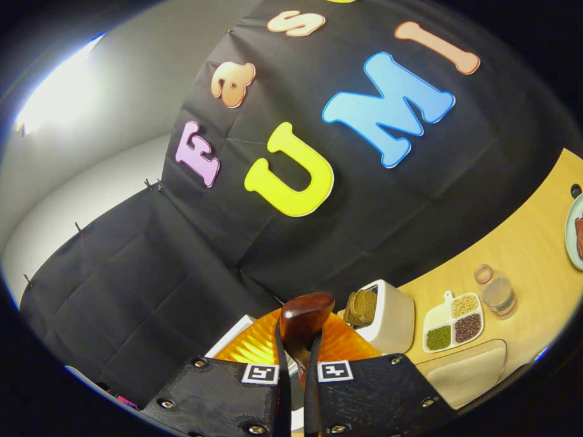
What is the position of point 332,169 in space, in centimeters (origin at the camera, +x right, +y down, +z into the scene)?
(12.7, -17.5, 61.8)

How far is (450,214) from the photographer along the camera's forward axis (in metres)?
0.49

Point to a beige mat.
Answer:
(468, 368)

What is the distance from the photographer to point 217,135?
2.510ft

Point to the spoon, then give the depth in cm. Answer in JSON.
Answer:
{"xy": [303, 314], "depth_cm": 9.0}

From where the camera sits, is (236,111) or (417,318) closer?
(417,318)

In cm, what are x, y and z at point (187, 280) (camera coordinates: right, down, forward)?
(-63.3, 42.3, 108.5)

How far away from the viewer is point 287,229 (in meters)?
0.79

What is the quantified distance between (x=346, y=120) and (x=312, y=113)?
113 mm

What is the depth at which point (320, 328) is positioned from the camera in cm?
9.8

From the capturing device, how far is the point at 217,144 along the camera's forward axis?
0.78m

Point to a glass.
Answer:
(500, 295)

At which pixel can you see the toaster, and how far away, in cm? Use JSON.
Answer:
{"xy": [386, 316], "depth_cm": 37.9}

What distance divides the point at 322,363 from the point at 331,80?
69.7cm

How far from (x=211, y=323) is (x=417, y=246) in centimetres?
116.9

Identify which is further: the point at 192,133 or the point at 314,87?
the point at 192,133

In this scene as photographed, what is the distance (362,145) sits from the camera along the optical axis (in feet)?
1.78

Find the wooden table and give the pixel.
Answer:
[528, 243]

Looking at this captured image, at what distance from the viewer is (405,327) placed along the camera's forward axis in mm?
385

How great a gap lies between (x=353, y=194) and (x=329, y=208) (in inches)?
3.96

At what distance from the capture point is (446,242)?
52.4cm

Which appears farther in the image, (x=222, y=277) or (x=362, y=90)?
(x=222, y=277)
